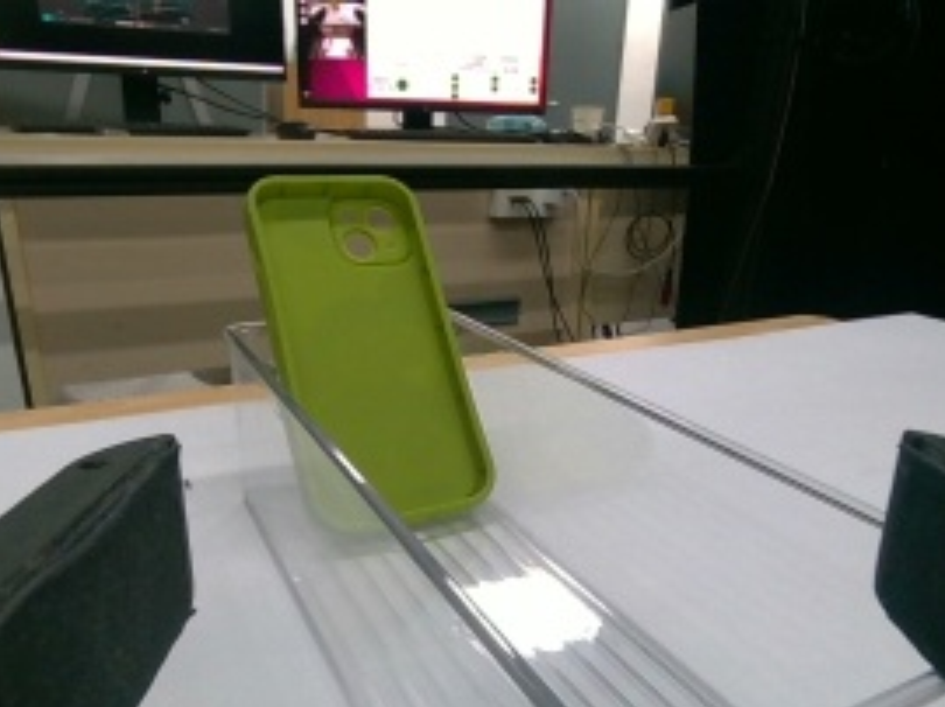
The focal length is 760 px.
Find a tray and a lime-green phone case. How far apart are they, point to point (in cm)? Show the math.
Tray: at (593, 701), depth ≈ 21.3 cm
Lime-green phone case: at (348, 271), depth ≈ 32.4 cm
Offset in the image plane ≈ 16.5 cm
Depth offset = 32.4 − 21.3 = 11.1 cm
Total distance = √(offset in the image plane² + depth offset²) = √(16.5² + 11.1²) = 19.9 cm
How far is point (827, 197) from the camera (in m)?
1.493
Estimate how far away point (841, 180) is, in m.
1.489
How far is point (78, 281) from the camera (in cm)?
131.2
